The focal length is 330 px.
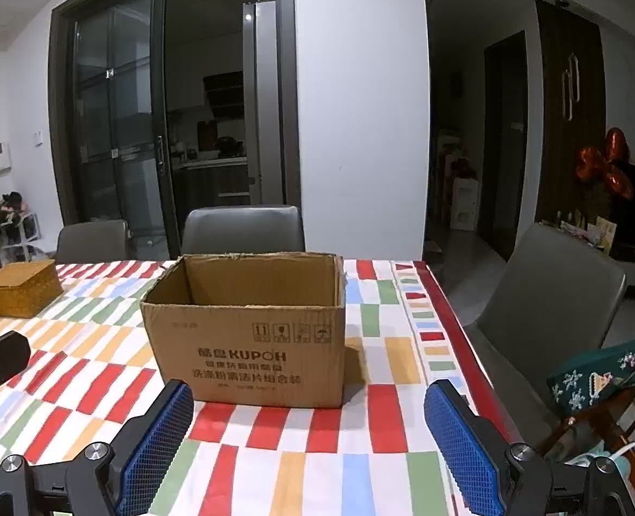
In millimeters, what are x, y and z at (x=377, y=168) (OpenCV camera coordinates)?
(276, -414, 1480)

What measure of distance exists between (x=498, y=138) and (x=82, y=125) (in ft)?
11.68

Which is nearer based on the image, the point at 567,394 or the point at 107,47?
the point at 567,394

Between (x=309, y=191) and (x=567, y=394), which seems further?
(x=309, y=191)

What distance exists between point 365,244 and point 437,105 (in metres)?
2.98

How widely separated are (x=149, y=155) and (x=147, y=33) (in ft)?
2.42

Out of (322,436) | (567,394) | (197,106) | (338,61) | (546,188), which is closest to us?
(322,436)

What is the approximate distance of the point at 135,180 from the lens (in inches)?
67.26

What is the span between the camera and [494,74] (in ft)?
8.75

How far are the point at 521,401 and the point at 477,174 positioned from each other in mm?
3230

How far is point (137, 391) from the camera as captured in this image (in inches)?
15.83

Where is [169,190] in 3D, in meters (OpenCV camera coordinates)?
(-0.808, -0.386, 1.690)

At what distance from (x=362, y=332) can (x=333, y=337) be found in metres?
0.22

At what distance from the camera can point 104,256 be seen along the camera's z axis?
92.2 cm

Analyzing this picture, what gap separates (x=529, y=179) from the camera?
88.83 inches

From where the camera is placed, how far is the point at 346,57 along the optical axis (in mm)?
1297

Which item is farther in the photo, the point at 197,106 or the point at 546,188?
the point at 197,106

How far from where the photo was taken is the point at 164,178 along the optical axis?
165.2 centimetres

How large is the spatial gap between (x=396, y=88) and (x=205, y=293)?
1.29 meters

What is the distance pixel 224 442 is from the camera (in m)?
0.33

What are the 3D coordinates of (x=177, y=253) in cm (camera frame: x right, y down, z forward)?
(-81.1, -3.6, 182.0)

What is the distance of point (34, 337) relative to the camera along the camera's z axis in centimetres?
50.5

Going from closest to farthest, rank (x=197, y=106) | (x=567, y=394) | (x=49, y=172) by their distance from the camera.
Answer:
(x=567, y=394) → (x=49, y=172) → (x=197, y=106)
